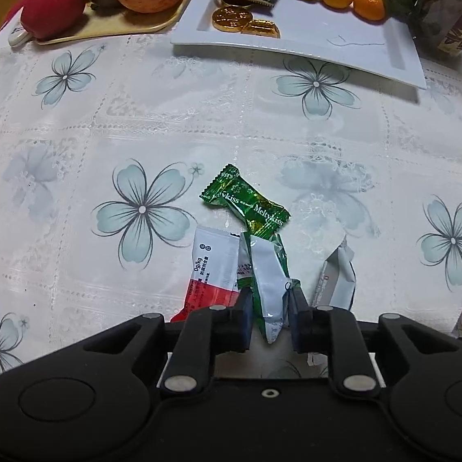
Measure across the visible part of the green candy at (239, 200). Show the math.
Actual size ~ 5.5 cm
Endpoints: (214, 179), (275, 230)
Apparent size = sqrt((275 - 214)**2 + (230 - 179)**2) = 80 px
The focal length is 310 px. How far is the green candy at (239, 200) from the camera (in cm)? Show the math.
Distance = focal length * actual size / apparent size = 310 * 5.5 / 80 = 21.3 cm
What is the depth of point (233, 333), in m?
0.102
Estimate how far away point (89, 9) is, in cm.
25.8
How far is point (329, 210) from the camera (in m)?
0.222
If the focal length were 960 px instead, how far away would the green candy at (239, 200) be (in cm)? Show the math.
Distance = focal length * actual size / apparent size = 960 * 5.5 / 80 = 66.0 cm
